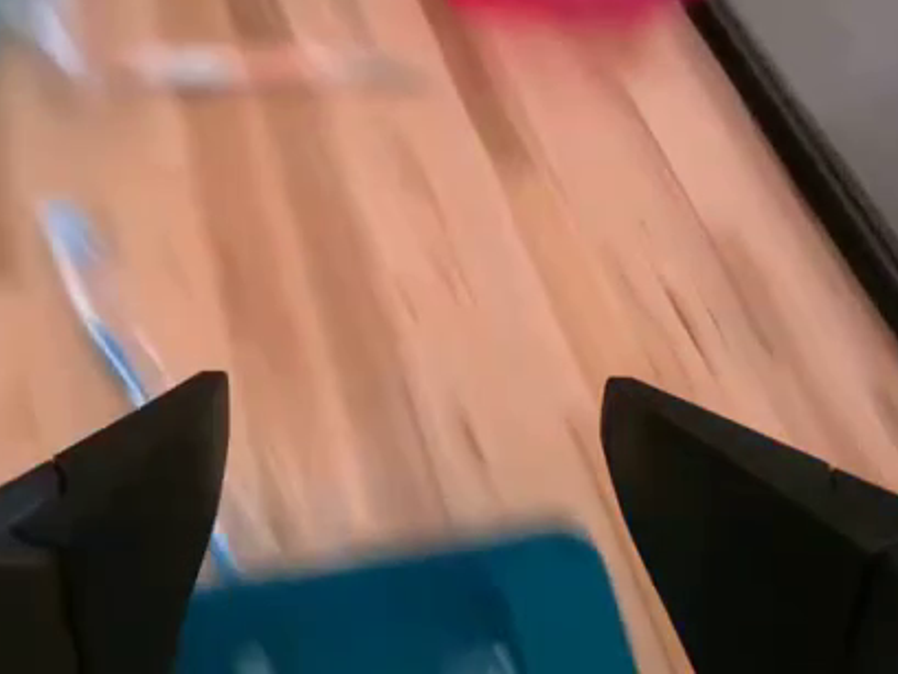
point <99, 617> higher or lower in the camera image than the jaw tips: lower
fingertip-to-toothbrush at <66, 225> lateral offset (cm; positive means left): +14.7
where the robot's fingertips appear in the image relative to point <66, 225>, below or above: below
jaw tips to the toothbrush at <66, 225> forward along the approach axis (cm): 23.4
